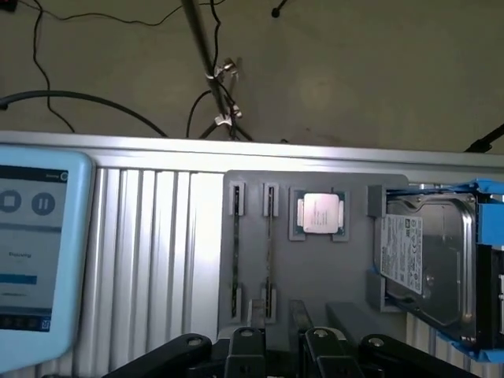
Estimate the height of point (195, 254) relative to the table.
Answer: 0.0cm
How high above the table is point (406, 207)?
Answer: 8.1cm
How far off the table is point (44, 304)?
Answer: 3.3cm
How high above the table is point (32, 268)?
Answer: 3.1cm
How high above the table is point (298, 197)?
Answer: 1.8cm
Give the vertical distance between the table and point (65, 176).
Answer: 3.0cm
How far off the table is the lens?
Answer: 35.2cm
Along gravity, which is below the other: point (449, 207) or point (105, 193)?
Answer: Point (105, 193)
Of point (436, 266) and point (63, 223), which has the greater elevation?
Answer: Point (436, 266)
